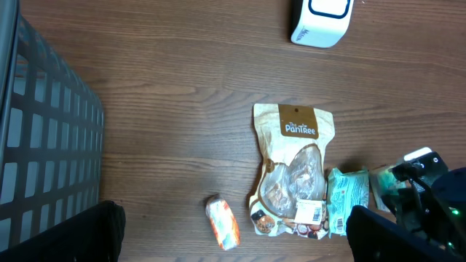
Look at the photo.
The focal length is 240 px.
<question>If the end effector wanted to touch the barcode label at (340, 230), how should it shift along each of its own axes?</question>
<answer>You'd move 18.6cm to the right, 26.3cm down and 22.2cm forward.</answer>
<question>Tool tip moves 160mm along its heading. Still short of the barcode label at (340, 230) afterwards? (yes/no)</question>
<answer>Yes</answer>
